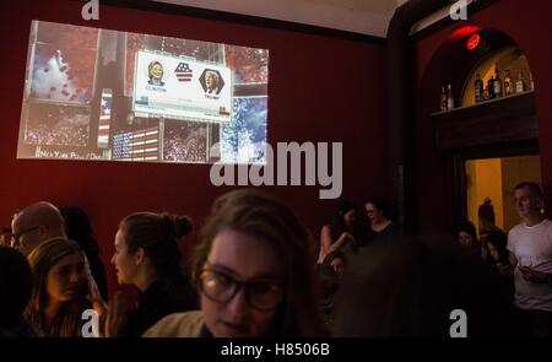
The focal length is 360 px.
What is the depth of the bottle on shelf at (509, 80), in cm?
321.1
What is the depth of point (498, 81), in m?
3.270
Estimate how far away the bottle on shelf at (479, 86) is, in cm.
346.1
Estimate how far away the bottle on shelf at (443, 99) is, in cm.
380.9
